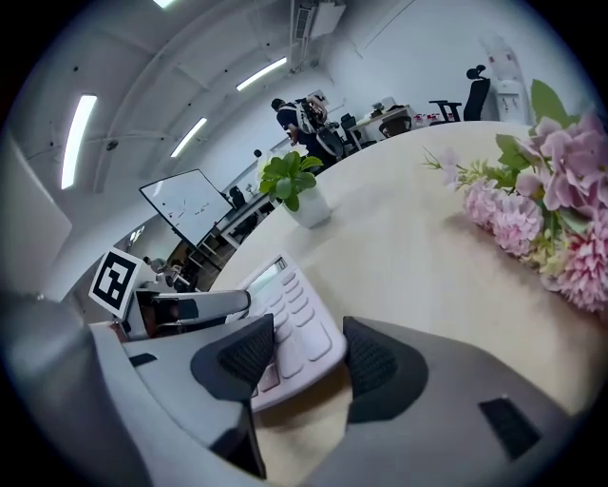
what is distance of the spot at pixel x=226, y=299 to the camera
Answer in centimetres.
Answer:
14 centimetres.
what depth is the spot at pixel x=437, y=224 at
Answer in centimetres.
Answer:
12 centimetres.
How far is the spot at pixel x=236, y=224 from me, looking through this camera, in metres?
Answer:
1.45 metres.
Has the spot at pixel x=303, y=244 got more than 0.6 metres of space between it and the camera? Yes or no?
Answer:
No.
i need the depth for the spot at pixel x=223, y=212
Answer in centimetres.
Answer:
208 centimetres.
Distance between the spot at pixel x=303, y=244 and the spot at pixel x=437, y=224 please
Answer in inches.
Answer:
8 inches.
